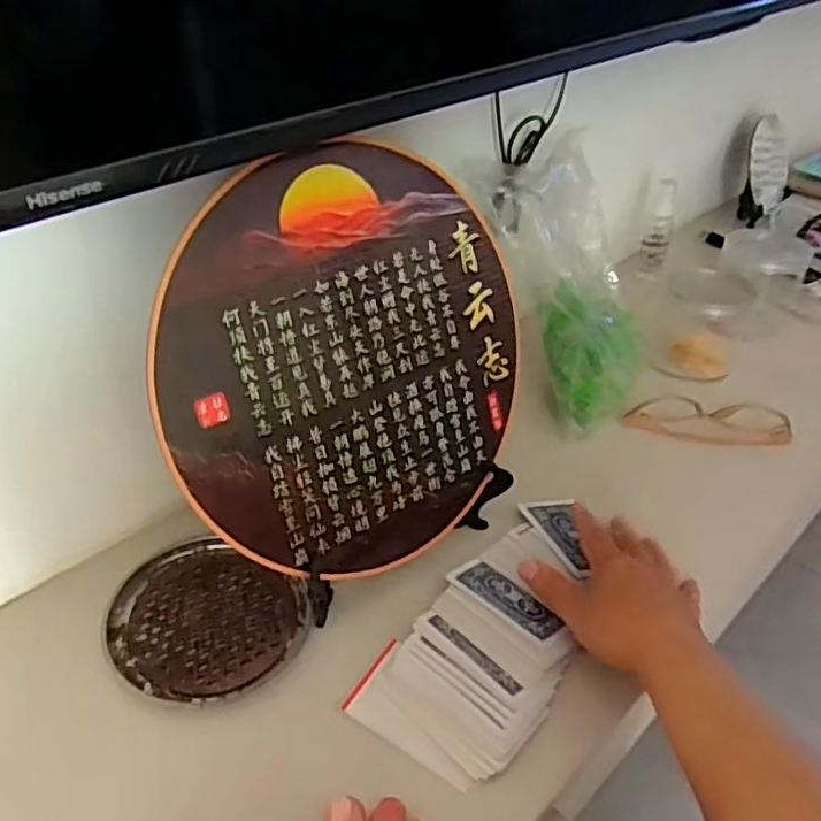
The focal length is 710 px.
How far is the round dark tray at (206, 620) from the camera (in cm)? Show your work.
Edges: (104, 620), (311, 619)
Actual size ≈ 14.8 cm
Apparent size = √((311 - 104)² + (620 - 619)²) = 207 px
Distance = focal length × actual size / apparent size = 710 × 14.8 / 207 = 50.8 cm
